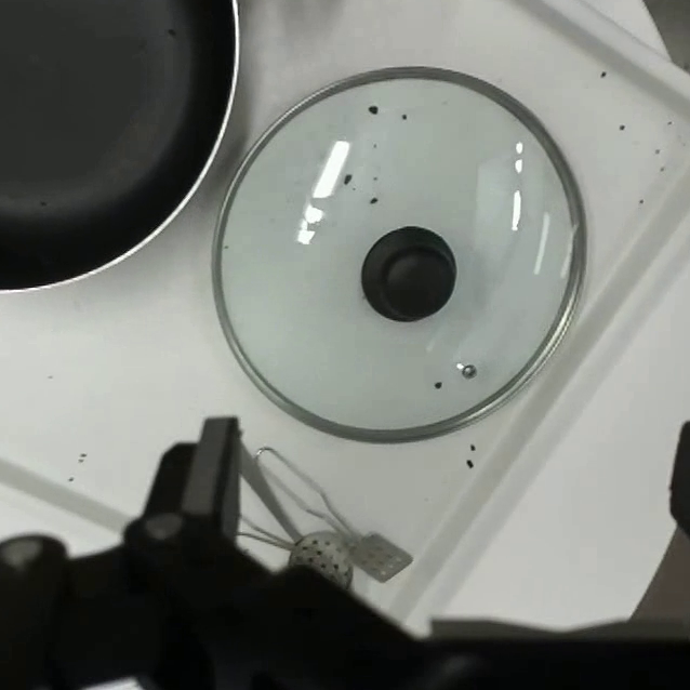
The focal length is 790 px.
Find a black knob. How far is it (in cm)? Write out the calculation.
Pixel: (411, 263)
Opposite edges: (366, 296), (451, 253)
Apparent span = sqrt((451 - 366)**2 + (296 - 253)**2) = 95 px
Physical span ~ 5.8 cm
Distance from the camera = focal length * physical span / apparent span = 790 * 5.8 / 95 = 48.2 cm
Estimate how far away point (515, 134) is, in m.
0.510
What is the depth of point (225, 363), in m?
0.542
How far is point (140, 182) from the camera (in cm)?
49.2
